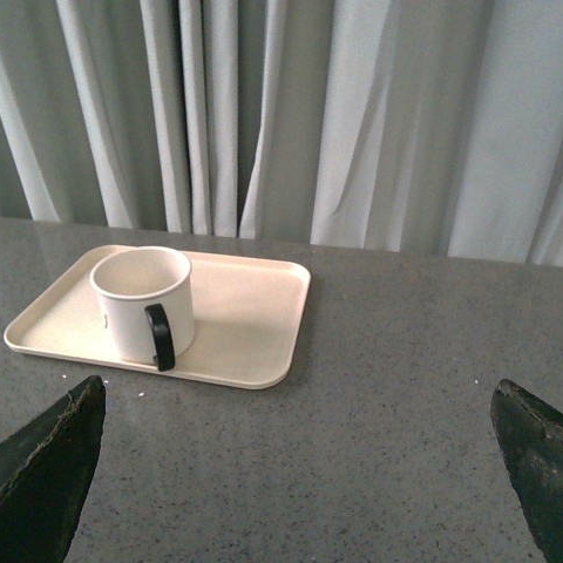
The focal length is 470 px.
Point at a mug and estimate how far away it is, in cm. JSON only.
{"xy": [141, 284], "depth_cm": 49.3}
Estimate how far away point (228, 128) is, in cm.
60.1
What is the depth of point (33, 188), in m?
0.727
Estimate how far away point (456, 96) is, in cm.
54.5
